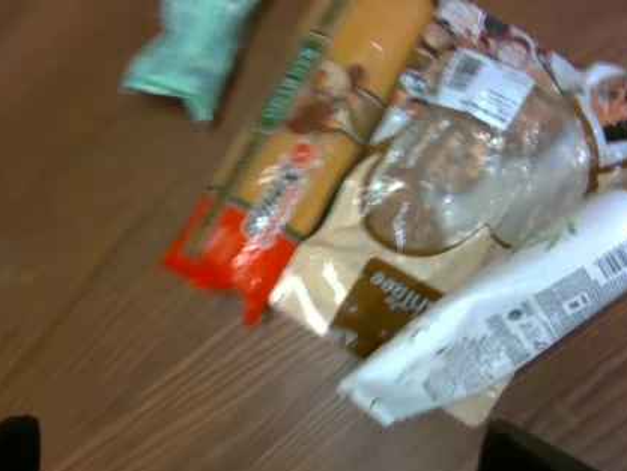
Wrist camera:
Relative to the gripper's fingertips, the green packet is positioned 6 cm to the left, 6 cm up and 33 cm forward.
